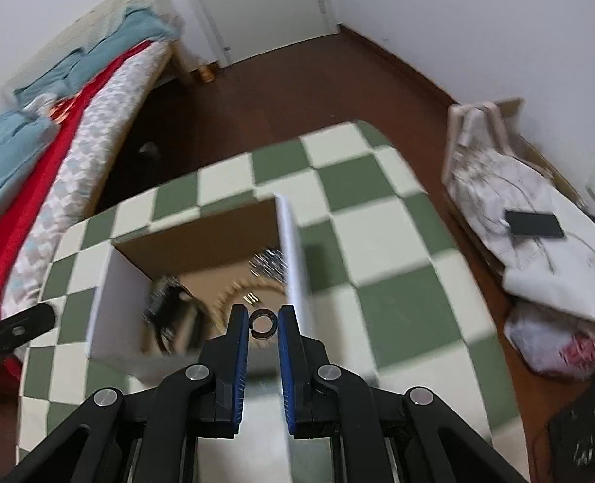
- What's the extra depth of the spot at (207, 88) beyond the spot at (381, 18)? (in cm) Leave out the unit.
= 57.4
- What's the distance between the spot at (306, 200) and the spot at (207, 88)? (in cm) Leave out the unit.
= 186.2
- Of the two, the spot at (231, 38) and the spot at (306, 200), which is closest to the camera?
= spot at (306, 200)
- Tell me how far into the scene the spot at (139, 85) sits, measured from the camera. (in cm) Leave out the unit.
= 101.1
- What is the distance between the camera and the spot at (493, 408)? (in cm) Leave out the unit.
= 16.7
